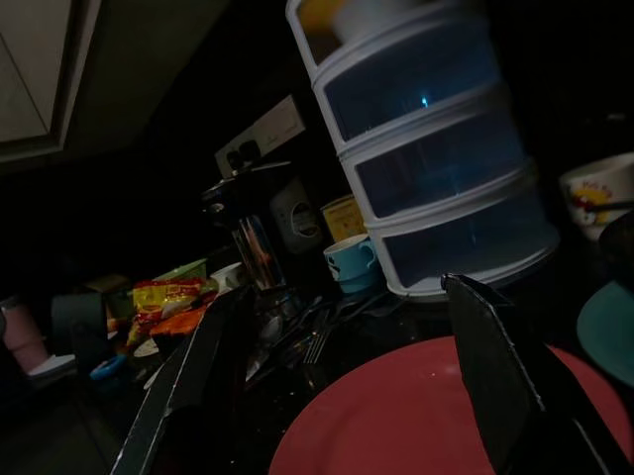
Estimate the distance from the camera to the point at (x=321, y=75). Report lengths in cm. Format: JSON
Answer: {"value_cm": 50.5}
distance from camera to the point at (x=322, y=405)? Report lengths in cm. Format: JSON
Answer: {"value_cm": 32.8}
Who is nearer to the camera, the point at (x=40, y=143) or the point at (x=541, y=243)? Format: JSON
Answer: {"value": "point at (x=541, y=243)"}
Depth reading at the point at (x=282, y=453)? Report lengths in cm. Format: JSON
Answer: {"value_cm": 29.0}
